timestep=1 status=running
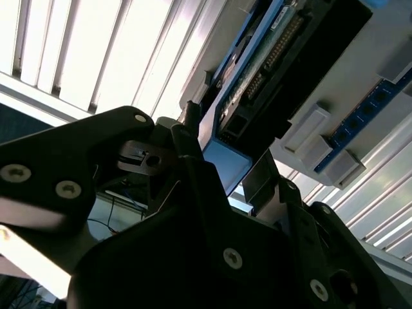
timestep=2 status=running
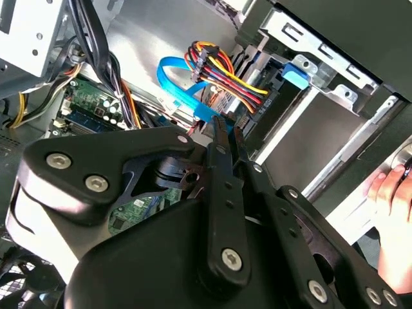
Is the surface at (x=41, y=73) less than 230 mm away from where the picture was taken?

yes

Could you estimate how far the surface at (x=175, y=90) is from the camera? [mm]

roughly 169 mm

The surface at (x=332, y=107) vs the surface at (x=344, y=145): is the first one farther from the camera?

yes

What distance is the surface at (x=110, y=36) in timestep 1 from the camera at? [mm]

roughly 234 mm

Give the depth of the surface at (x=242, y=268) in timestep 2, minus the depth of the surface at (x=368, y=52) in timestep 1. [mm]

-159 mm

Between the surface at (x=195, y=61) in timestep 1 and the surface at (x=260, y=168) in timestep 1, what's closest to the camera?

the surface at (x=260, y=168) in timestep 1

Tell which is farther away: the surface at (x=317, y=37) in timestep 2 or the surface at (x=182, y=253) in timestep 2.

the surface at (x=317, y=37) in timestep 2

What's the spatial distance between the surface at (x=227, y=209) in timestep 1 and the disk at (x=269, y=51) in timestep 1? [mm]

roughly 62 mm

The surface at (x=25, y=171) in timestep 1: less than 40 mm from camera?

no

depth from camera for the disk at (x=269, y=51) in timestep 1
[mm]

roughly 97 mm

